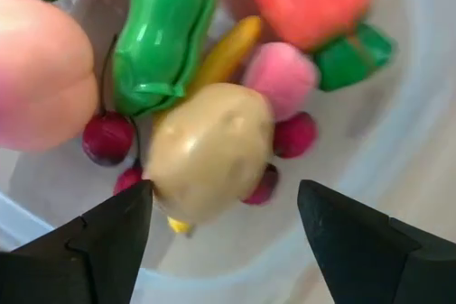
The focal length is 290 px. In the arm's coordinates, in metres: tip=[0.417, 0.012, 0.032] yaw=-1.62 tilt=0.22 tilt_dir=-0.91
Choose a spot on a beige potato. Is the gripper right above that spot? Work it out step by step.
Beige potato: pixel (209, 152)
Spot straight below the gripper: (232, 195)
Gap right in the picture ≈ -0.010 m
Gap up in the picture ≈ 0.018 m
Picture right, in the arm's axes = (cos(yaw), sin(yaw)) = (cos(-1.62), sin(-1.62)) = (-0.049, -0.999)
Picture up, in the arm's axes = (-sin(yaw), cos(yaw)) = (0.999, -0.049)
Move = gap right × picture right + gap up × picture up = -0.010 × (-0.049, -0.999) + 0.018 × (0.999, -0.049) = (0.018, 0.009) m
New position = tip + move = (0.417, 0.012) + (0.018, 0.009) = (0.435, 0.021) m
Distance to move = √(0.018² + 0.009²) = 0.02012 m
Lined up (within 0.02 m)? 0.02012 ≥ 0.02, so no
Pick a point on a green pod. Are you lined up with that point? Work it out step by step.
Green pod: pixel (172, 7)
Spot straight below the gripper: (232, 195)
Gap right in the picture ≈ -0.021 m
Gap up in the picture ≈ 0.066 m
Picture right, in the arm's axes = (cos(yaw), sin(yaw)) = (cos(-1.62), sin(-1.62)) = (-0.049, -0.999)
Picture up, in the arm's axes = (-sin(yaw), cos(yaw)) = (0.999, -0.049)
Move = gap right × picture right + gap up × picture up = -0.021 × (-0.049, -0.999) + 0.066 × (0.999, -0.049) = (0.067, 0.018) m
New position = tip + move = (0.417, 0.012) + (0.067, 0.018) = (0.484, 0.030) m
Distance to move = √(0.067² + 0.018²) = 0.069 m
Lined up (within 0.02 m)? 0.069 ≥ 0.02, so no
